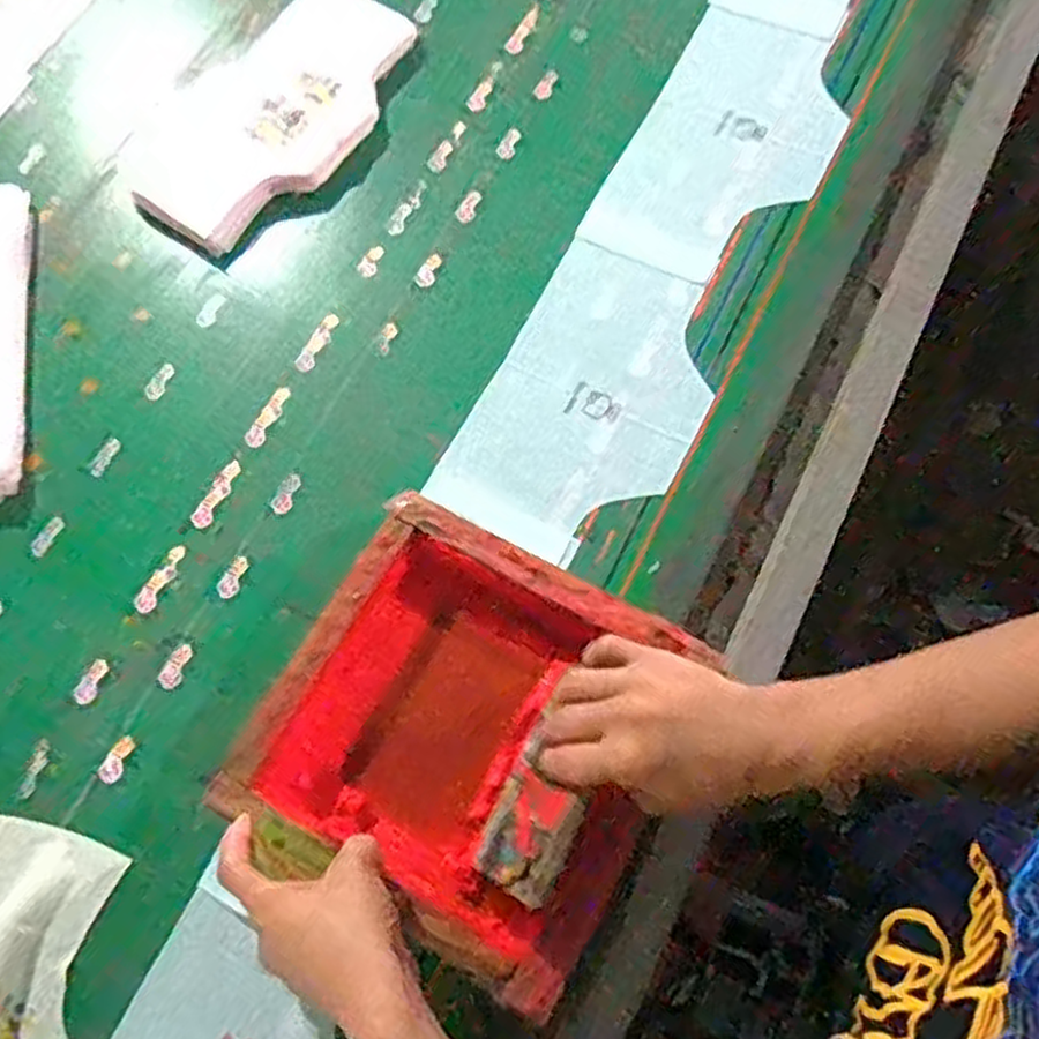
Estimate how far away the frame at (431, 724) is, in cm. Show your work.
Edges: (620, 599), (427, 947)
Real size ~ 27.0 cm
Size in pixels = sqrt((620 - 427)**2 + (947 - 599)**2) = 398 px
Focal length ~ 840 px
Depth = focal length * real size / size in pixels = 840 * 27.0 / 398 = 57.0 cm
